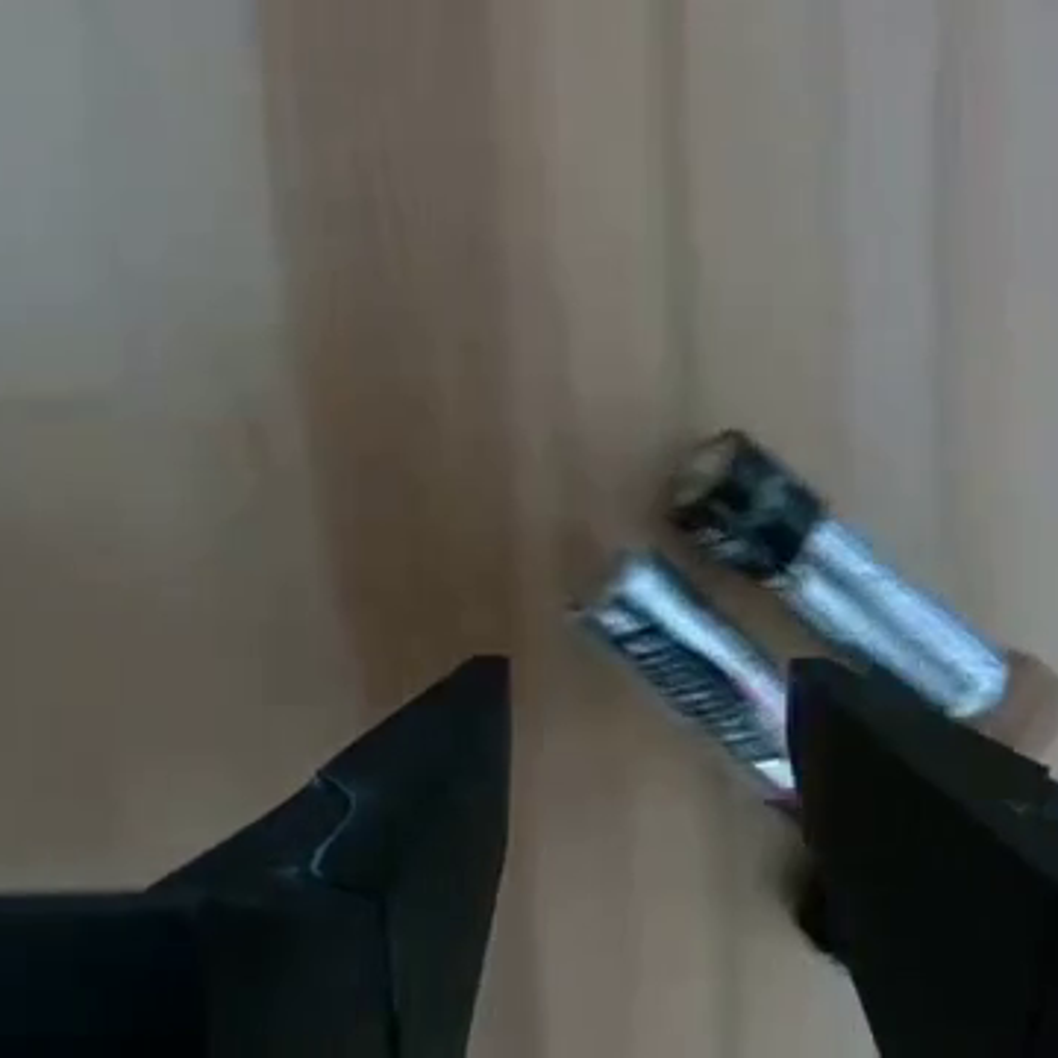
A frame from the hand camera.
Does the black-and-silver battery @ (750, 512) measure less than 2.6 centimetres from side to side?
Yep.

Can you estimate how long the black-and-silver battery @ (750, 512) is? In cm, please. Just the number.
5.1

